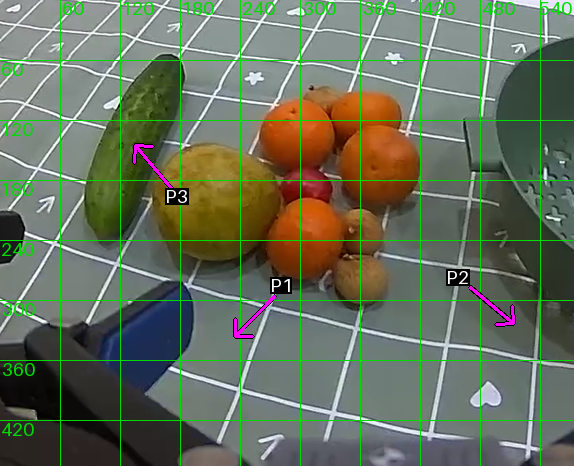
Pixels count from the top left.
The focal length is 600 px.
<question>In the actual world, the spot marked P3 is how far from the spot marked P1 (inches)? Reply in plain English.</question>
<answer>Straight-line distance, the spot marked P3 to the spot marked P1: 5.2 inches.</answer>
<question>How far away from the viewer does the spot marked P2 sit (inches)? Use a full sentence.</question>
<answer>The depth of the spot marked P2 is 11.9 inches.</answer>
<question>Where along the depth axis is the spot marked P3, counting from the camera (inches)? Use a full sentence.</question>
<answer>The spot marked P3 appears at a camera distance of 14.1 inches.</answer>
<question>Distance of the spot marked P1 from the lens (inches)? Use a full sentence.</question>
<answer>From where the picture was taken, the spot marked P1 is about 12.3 inches away.</answer>
